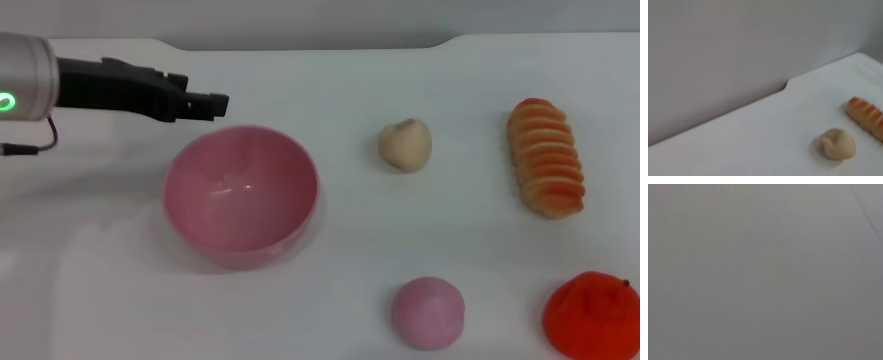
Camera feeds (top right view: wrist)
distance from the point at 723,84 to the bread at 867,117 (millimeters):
296
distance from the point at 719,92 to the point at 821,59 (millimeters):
331
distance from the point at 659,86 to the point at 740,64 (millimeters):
145
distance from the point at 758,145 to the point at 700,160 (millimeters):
99
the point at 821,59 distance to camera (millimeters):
626
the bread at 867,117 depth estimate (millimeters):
457
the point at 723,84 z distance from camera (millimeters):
412
